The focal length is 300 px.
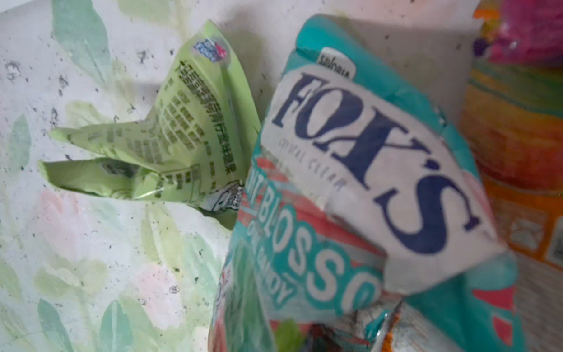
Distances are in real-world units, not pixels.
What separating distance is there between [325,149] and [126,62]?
0.140 meters

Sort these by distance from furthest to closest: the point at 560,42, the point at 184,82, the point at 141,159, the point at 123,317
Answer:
the point at 123,317 > the point at 184,82 > the point at 141,159 > the point at 560,42

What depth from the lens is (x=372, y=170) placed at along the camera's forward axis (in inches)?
2.59

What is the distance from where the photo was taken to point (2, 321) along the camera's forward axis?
0.230 m

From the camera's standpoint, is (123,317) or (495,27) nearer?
(495,27)

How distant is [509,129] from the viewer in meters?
0.089

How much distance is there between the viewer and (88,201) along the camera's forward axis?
7.46 inches

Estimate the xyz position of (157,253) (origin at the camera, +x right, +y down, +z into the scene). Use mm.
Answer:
(-71, 43, 176)

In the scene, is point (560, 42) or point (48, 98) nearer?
point (560, 42)

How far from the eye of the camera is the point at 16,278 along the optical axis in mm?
219

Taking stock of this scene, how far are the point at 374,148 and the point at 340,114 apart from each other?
0.58 inches

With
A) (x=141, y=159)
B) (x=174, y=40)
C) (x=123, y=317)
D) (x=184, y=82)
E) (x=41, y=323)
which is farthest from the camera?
(x=41, y=323)

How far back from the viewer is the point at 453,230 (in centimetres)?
5.7

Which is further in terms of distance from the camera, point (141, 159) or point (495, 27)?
point (141, 159)

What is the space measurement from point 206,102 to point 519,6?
102mm

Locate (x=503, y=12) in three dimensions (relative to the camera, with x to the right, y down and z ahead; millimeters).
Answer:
(48, -32, 67)

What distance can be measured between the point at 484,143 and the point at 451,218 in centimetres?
5.1

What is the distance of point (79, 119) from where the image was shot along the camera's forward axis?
18.5 cm

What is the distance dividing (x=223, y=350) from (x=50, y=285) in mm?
186

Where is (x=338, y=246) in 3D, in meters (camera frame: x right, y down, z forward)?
(0.012, 0.014, 0.063)

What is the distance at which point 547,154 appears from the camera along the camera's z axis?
82mm

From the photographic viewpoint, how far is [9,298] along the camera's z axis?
22.4 centimetres

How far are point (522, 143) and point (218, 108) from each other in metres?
0.107
